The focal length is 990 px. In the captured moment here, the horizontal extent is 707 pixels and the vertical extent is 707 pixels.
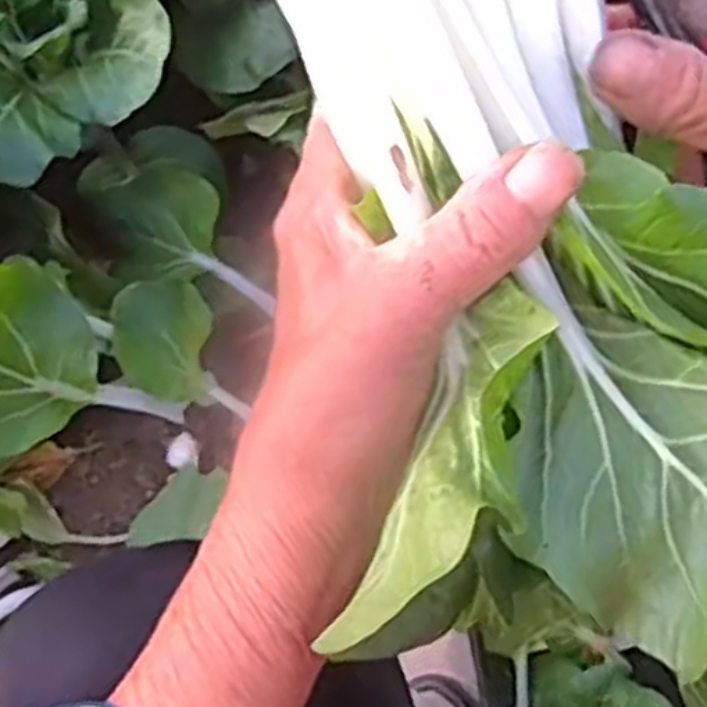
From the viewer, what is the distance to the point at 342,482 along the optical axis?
25.4 cm

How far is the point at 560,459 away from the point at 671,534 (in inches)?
1.30

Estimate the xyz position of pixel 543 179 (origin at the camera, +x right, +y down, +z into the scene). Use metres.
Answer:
(0.044, -0.040, 0.229)

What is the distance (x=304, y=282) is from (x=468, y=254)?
0.05 m

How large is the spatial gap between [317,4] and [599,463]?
129mm

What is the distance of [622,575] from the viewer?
0.24 m

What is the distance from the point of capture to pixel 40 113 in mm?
717

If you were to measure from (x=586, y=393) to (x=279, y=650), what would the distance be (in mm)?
103

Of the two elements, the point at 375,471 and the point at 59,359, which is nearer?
the point at 375,471

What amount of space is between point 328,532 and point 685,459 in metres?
0.09

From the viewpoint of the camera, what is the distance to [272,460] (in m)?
0.26

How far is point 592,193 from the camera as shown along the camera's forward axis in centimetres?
24.6

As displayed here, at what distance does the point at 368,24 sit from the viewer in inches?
9.31

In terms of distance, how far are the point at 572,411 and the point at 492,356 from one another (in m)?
0.02

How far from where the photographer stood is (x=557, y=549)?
0.762 feet

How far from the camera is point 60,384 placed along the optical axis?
68.6 cm

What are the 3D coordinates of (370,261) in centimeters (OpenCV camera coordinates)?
(0.5, -2.3, 25.3)

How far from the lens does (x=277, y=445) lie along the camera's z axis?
0.26m

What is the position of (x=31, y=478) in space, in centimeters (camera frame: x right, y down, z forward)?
(-25.0, 9.8, 78.7)
